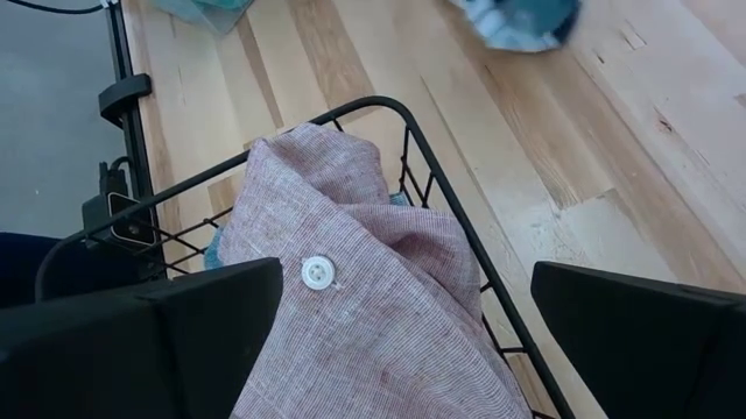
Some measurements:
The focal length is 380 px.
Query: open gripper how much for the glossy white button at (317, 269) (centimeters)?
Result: roughly 1.3 centimeters
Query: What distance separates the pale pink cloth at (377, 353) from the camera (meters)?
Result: Roughly 0.149 meters from the viewpoint.
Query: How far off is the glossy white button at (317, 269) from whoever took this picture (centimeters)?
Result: 14.6 centimeters from the camera.
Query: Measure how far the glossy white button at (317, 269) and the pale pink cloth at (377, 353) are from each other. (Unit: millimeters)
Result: They're about 41 millimeters apart.
